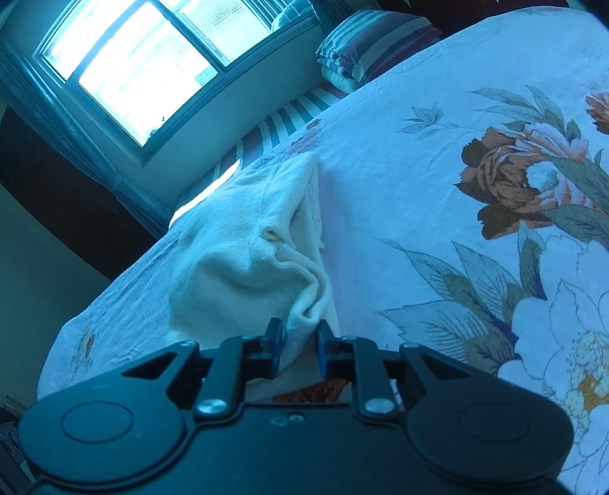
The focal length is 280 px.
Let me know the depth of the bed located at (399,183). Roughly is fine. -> Approximately 23 centimeters
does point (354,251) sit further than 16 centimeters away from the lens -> Yes
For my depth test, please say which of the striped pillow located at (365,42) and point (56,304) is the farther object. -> Point (56,304)
